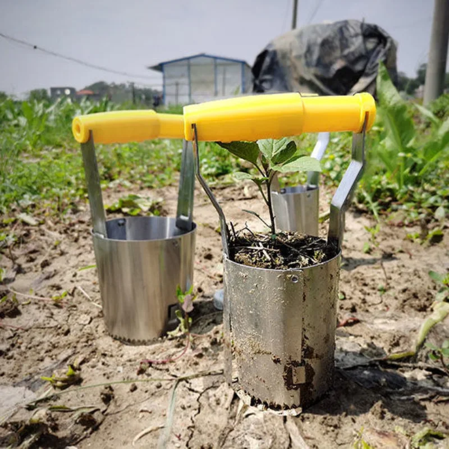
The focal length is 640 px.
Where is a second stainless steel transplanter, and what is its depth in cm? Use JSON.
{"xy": [141, 257], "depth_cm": 58.1}
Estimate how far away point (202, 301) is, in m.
0.68
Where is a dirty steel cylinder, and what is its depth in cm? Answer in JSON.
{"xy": [280, 331], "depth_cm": 44.9}
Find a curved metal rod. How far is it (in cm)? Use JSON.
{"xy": [346, 189], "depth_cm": 46.6}
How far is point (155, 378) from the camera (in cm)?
53.6
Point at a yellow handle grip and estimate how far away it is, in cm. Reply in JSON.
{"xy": [278, 117], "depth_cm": 42.7}
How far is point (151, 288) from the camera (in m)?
0.59
